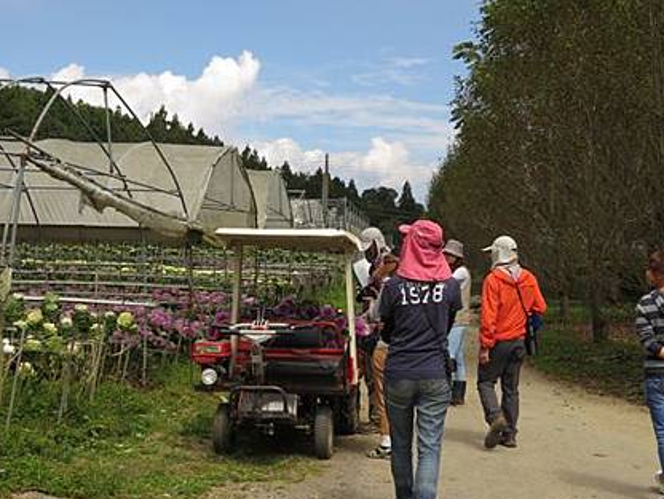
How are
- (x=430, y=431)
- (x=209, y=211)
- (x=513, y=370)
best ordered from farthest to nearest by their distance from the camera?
(x=209, y=211)
(x=513, y=370)
(x=430, y=431)

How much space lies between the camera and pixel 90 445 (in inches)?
320

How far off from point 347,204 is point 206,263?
35.2 meters

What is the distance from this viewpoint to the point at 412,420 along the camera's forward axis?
631 centimetres

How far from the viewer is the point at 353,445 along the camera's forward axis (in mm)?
8895

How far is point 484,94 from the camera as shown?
22146 mm

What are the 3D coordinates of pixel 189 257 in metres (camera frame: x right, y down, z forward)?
(-2.07, 0.12, 13.81)

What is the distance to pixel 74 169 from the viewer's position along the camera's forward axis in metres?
12.2

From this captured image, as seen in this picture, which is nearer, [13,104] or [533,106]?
[533,106]

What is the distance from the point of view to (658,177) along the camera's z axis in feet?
47.7

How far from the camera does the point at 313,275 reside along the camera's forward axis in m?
29.2

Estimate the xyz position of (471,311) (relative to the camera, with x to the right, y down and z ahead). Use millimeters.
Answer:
(4843, 2161, 32953)

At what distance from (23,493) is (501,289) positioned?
4605mm

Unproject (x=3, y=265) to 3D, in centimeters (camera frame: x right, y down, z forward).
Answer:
(-246, 12, 717)

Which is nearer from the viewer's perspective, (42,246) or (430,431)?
(430,431)

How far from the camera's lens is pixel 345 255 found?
356 inches

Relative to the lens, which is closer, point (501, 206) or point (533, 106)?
point (533, 106)

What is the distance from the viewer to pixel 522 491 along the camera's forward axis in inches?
287

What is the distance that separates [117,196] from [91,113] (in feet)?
114

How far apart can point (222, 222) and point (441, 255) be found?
16.2m

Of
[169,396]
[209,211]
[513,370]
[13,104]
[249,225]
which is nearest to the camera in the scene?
[513,370]

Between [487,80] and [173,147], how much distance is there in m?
7.77

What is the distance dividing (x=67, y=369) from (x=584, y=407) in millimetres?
6615
